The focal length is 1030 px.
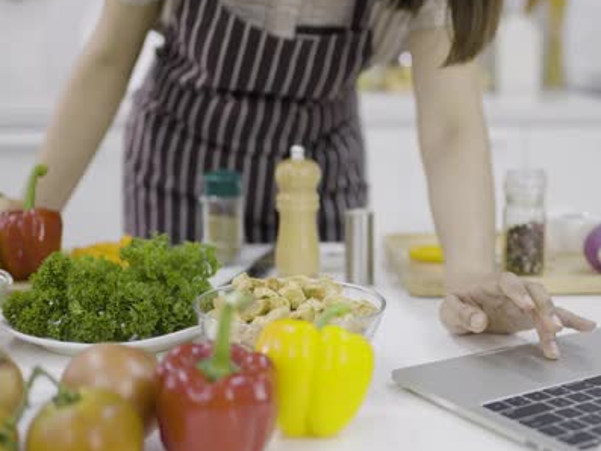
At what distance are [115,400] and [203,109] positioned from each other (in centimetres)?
109

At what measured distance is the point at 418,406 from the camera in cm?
88

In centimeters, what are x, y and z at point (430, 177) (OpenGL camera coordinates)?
(18, 7, -144)

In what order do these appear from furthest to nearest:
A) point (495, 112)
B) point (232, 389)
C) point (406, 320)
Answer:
point (495, 112), point (406, 320), point (232, 389)

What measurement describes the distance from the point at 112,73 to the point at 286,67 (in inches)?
10.9

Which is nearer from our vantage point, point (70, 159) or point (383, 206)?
point (70, 159)

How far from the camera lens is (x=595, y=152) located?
269 centimetres

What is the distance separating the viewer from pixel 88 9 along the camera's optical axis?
3141 mm

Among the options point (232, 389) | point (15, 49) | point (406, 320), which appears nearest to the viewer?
point (232, 389)

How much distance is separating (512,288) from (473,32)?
45cm

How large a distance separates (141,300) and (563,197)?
74.5 inches

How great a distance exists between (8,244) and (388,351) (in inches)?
19.6

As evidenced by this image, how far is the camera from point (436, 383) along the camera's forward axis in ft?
3.00

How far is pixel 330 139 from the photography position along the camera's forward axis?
1.85 m

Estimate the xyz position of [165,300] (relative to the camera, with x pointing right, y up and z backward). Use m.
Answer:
(-0.13, -0.07, -1.02)

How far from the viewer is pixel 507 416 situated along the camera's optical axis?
0.83 meters

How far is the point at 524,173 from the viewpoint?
4.44 ft

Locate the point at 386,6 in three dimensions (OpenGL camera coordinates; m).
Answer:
(0.13, 0.33, -1.55)

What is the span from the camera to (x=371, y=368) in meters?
0.82

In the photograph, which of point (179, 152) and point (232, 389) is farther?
point (179, 152)

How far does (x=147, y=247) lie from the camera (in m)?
1.05

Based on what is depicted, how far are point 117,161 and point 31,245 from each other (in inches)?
56.5

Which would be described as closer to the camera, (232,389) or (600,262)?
(232,389)
